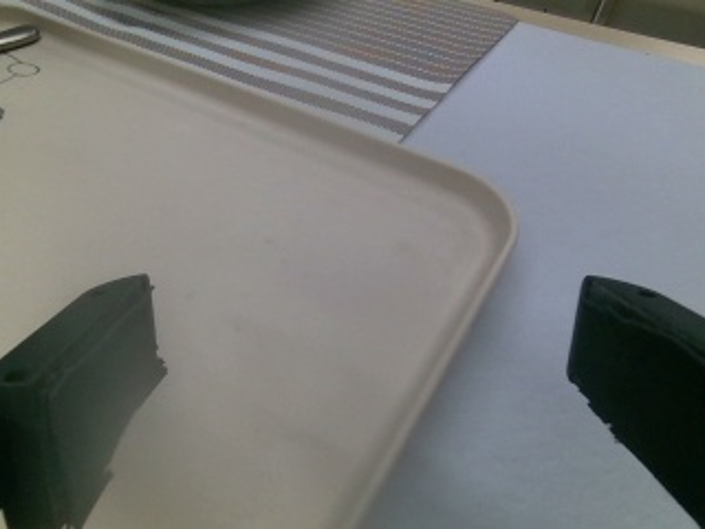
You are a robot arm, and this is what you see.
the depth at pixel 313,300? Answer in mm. around 171 millimeters
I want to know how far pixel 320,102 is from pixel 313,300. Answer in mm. around 141 millimeters
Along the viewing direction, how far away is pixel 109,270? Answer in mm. around 172 millimeters
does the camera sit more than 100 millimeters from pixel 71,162 yes
